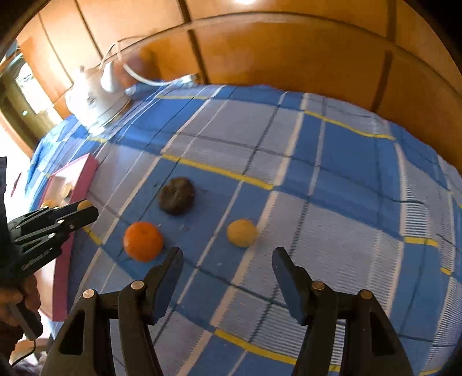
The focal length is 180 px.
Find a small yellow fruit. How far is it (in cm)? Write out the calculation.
Position in the image: (242, 233)
Edge pixels: (228, 240), (255, 226)
Span in pixels = √((255 − 228)² + (240 − 226)²) = 30 px
Real span ≈ 2.8 cm
Distance = focal length × real span / span in pixels = 180 × 2.8 / 30 = 16.8 cm
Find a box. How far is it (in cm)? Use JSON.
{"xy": [87, 173], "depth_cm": 24.0}
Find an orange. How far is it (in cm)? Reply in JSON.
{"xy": [143, 241], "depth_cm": 15.1}
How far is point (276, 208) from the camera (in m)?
0.176
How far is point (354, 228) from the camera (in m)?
0.148
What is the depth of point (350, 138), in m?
0.201
